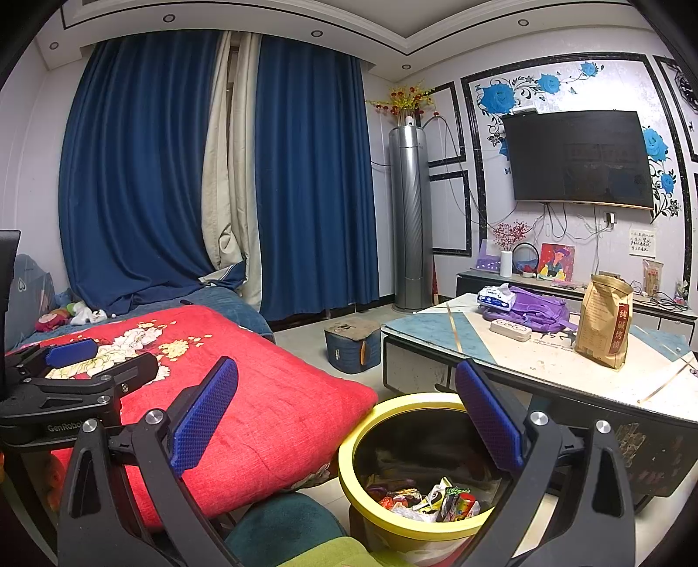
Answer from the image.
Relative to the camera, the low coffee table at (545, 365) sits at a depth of 23 in.
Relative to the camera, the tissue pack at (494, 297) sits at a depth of 38 in.
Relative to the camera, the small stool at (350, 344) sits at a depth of 56 in.
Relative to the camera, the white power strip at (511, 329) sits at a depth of 31 in.
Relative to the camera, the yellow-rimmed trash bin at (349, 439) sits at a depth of 13 in.
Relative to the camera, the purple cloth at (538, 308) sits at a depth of 34 in.
